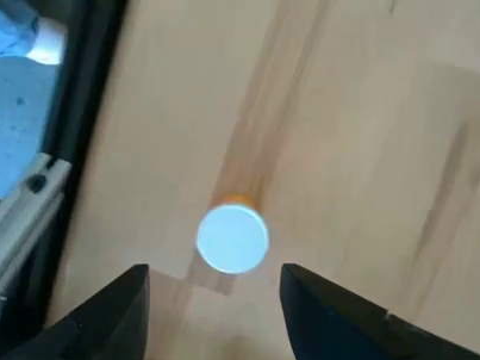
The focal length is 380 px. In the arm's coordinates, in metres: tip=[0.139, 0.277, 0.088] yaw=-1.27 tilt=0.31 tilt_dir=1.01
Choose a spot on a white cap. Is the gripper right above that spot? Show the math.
White cap: pixel (231, 237)
Going straight down, the gripper lands at: (235, 249)
Gap right in the image ≈ -0.002 m
Gap up in the image ≈ 0.005 m
Image right, in the arm's axes = (cos(yaw), sin(yaw)) = (cos(-1.27), sin(-1.27)) = (0.296, -0.955)
Image up, in the arm's axes = (-sin(yaw), cos(yaw)) = (0.955, 0.296)
Move = gap right · image right + gap up · image up = -0.002 · (0.296, -0.955) + 0.005 · (0.955, 0.296) = (0.004, 0.003) m
Target = tip + move = (0.139, 0.277) + (0.004, 0.003) = (0.143, 0.280) m
Length of the move = √(0.004² + 0.003²) = 0.005 m
Lined up (within 0.02 m)? 0.005 < 0.02, so yes
